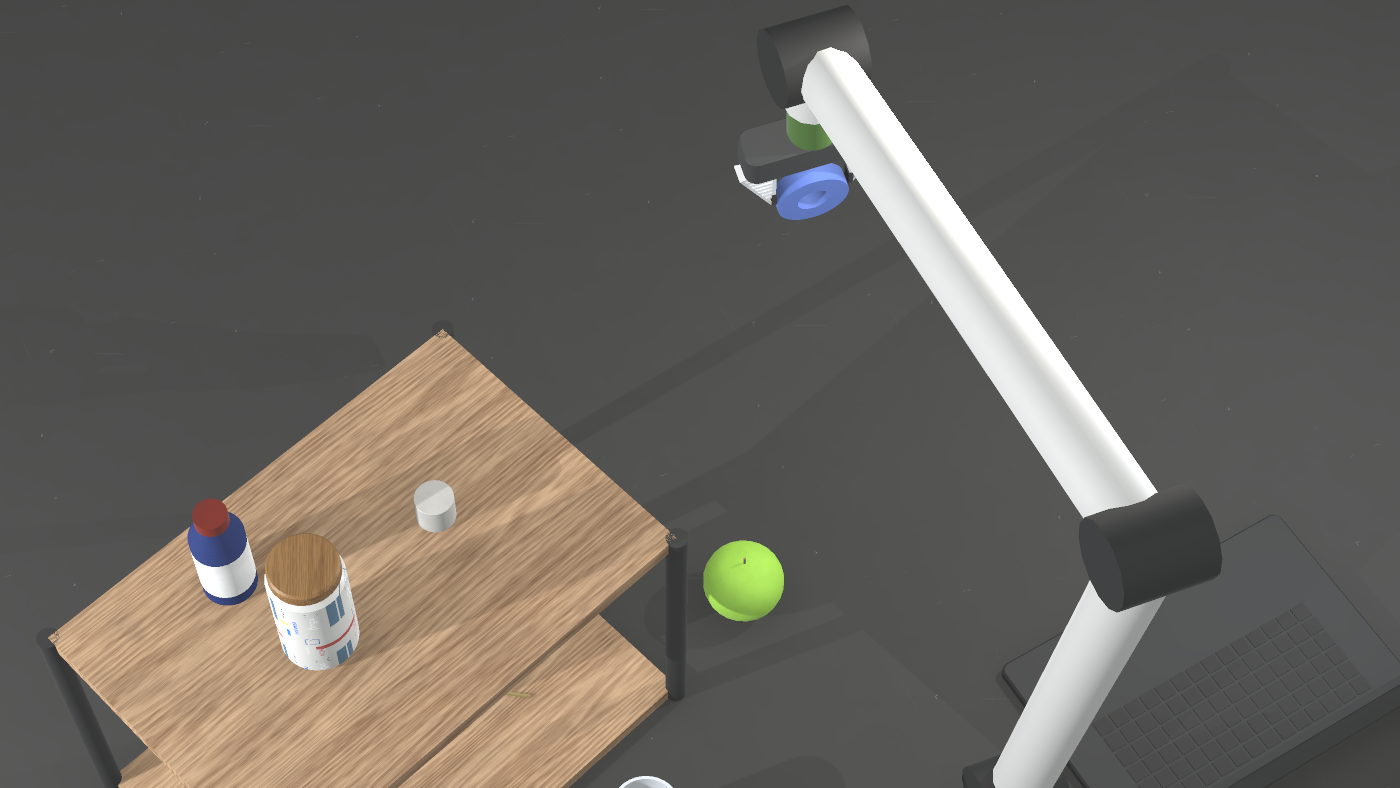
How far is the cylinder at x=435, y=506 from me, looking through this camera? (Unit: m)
2.27 m.
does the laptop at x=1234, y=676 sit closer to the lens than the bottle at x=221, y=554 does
No.
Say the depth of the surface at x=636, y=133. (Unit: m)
2.94 m.
